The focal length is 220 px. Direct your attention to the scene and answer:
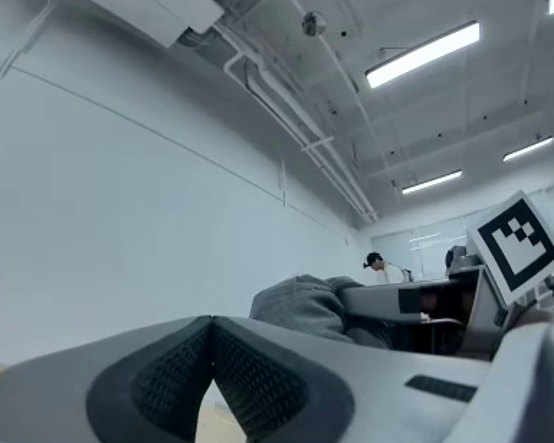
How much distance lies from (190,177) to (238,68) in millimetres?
1196

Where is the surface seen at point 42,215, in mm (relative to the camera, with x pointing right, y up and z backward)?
(-997, 17, -591)

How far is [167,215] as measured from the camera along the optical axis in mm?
1198

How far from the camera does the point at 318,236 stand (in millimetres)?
3255

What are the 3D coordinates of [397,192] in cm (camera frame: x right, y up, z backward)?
(264.3, 60.6, -470.6)

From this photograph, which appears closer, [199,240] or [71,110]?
[71,110]

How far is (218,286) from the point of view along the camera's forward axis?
4.688 ft

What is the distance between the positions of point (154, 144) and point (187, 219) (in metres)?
0.55

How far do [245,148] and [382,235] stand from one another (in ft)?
15.11

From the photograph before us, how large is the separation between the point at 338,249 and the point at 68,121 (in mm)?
4016

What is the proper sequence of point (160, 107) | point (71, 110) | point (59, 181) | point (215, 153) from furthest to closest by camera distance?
point (215, 153) → point (160, 107) → point (71, 110) → point (59, 181)

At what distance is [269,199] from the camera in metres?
2.29

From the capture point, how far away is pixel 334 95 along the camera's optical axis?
3.12 metres

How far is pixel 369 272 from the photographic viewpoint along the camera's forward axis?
5533 mm

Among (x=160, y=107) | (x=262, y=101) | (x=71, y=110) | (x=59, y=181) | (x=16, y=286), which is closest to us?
(x=16, y=286)

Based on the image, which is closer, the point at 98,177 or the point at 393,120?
the point at 98,177

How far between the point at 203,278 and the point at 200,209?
0.48 metres

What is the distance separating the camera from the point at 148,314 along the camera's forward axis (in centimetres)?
96.2

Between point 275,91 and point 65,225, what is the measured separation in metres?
1.92

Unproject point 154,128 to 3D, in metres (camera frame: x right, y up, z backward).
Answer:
(-0.797, 0.640, -1.229)

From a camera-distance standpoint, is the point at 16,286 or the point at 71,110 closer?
the point at 16,286

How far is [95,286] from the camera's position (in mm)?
755

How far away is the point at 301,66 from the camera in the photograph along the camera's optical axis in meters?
2.54
